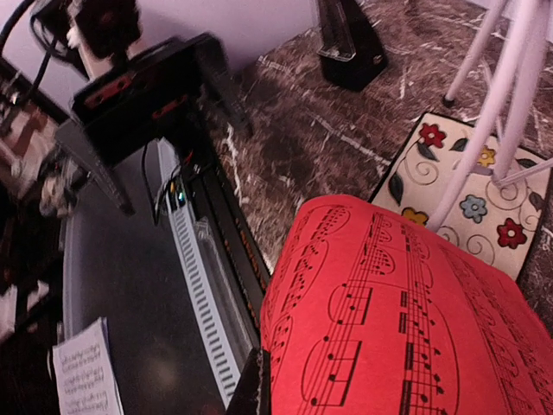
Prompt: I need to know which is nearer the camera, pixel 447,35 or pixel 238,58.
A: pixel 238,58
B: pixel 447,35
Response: B: pixel 447,35

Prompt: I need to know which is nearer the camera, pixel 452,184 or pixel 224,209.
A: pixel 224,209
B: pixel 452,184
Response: B: pixel 452,184

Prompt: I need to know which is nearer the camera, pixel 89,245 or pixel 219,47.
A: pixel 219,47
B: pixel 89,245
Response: A: pixel 219,47

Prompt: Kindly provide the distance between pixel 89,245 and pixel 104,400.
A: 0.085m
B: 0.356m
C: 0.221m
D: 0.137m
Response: B: 0.356m

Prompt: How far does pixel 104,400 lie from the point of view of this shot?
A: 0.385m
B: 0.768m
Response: A: 0.385m

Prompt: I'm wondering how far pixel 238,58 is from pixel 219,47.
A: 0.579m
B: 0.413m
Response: A: 0.579m

